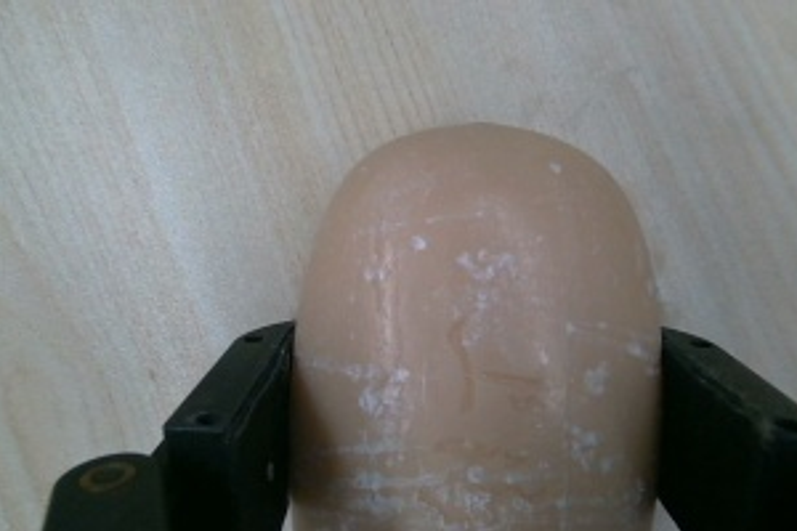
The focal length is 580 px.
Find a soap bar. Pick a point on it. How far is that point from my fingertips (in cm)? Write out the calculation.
Where the fingertips would meet: pixel (456, 351), depth ≈ 11.2 cm
Soap bar: pixel (476, 380), depth ≈ 6.9 cm
Forward = object depth − fingertip depth = 6.9 − 11.2 = -4.3 cm
Right of the fingertips ≈ -0.1 cm
Down from the fingertips ≈ 0.1 cm
Straight-line distance = √(forward² + right² + down²) = √((-4.3)² + (-0.1)² + 0.1²) = 4.3 cm
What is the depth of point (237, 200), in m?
0.108
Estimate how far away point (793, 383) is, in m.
0.109
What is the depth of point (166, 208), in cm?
10.8
